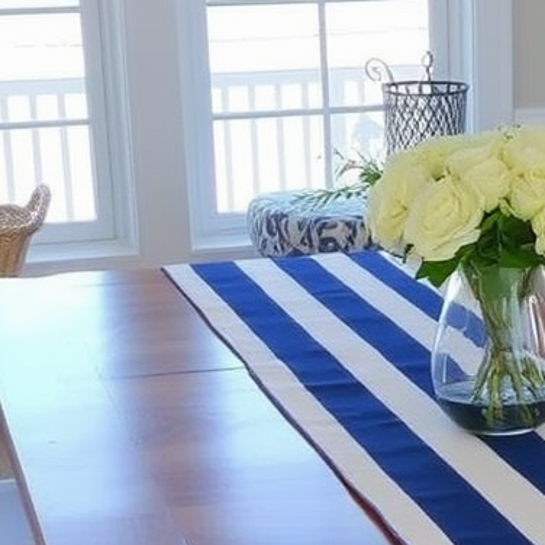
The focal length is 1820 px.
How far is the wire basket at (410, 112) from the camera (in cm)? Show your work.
Edge pixels: (371, 59), (393, 155)
Physical size ≈ 27.5 cm
Apparent size = sqrt((393 - 371)^2 + (155 - 59)^2) = 98 px
Depth = focal length * physical size / apparent size = 1820 * 27.5 / 98 = 510.7 cm
